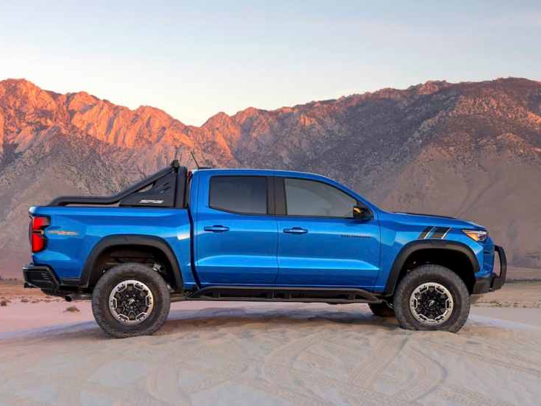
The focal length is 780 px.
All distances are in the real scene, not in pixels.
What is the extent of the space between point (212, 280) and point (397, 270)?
7.73 ft

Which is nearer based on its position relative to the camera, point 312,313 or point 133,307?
point 133,307

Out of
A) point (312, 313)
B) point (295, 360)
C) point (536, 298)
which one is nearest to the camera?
point (295, 360)

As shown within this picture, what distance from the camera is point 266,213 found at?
987 centimetres

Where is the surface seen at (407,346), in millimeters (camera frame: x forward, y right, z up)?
(8577, 1506, -1576)

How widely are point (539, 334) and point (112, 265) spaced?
5567 mm

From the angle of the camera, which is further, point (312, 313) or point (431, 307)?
point (312, 313)

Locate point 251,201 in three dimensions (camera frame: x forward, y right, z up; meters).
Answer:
(9.95, -0.25, 0.02)

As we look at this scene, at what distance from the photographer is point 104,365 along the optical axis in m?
7.85

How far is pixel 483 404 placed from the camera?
21.7 ft

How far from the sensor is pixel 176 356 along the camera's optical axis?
8.13 meters

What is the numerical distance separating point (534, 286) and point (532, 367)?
54442mm

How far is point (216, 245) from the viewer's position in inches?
379

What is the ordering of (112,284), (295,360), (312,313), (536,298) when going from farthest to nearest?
(536,298)
(312,313)
(112,284)
(295,360)

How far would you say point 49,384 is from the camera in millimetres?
7237

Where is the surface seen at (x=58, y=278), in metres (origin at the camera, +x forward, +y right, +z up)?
(9.65, -2.62, -0.94)

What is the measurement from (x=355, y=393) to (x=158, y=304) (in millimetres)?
3520

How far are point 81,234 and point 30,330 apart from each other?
3.32 metres

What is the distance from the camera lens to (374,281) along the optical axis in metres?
9.90

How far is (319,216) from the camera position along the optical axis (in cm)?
992

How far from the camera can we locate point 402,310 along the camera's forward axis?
991 cm

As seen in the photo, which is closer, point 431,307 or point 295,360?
point 295,360

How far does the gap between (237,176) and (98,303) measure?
236 centimetres
